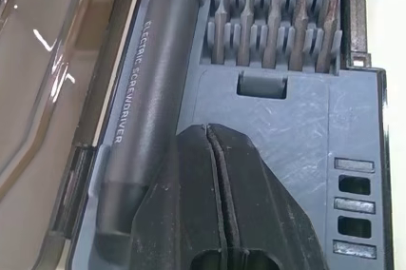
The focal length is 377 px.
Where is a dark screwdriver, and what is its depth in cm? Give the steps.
Position in the image: (152, 68)
Opposite edges: (134, 62), (185, 76)
Apparent size = √((185 - 134)² + (76 - 62)²) = 53 px
Actual size ≈ 1.5 cm
Distance from the camera = focal length × actual size / apparent size = 377 × 1.5 / 53 = 10.7 cm
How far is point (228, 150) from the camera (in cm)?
8.2
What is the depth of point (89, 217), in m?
0.097
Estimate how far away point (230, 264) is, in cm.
5.8
